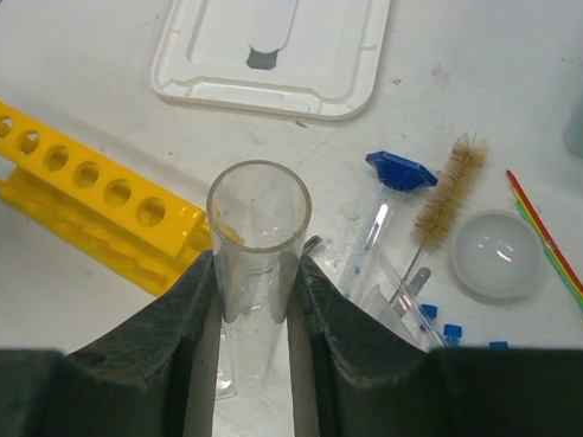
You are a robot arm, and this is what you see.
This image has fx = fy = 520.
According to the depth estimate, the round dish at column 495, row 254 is 15.5 inches from the camera.
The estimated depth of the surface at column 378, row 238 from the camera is 16.7 inches.
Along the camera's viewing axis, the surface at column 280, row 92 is 18.5 inches out.
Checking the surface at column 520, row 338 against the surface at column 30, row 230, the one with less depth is the surface at column 520, row 338.
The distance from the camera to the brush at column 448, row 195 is 16.6 inches.
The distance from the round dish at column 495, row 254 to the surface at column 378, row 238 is 3.5 inches.
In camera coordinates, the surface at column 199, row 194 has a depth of 18.0 inches.
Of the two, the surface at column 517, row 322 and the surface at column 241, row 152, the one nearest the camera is the surface at column 517, row 322.
